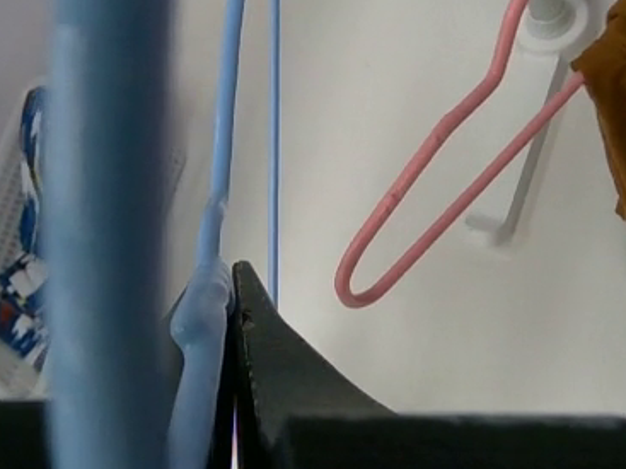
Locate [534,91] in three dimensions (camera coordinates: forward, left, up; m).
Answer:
(0.530, -0.171, 0.112)

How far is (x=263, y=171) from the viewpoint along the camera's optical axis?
0.679 meters

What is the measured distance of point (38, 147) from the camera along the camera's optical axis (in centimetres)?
75.1

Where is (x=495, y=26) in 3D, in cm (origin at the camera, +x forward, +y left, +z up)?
(58.0, -15.6, 17.9)

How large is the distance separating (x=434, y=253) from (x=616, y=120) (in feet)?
1.069

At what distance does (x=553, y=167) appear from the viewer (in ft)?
1.724

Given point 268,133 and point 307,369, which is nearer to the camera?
point 307,369

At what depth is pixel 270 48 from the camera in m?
0.707

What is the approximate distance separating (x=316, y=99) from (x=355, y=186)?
109 mm

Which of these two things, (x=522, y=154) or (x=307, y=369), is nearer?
(x=307, y=369)

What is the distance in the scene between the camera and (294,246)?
2.081ft

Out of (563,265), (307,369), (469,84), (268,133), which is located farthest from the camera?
(268,133)

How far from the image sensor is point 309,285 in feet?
2.015

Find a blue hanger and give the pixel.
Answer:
(113,193)

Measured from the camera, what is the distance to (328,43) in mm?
676

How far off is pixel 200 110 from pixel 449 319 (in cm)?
37.7

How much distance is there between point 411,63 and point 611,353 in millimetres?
294

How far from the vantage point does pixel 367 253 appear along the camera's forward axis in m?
0.594
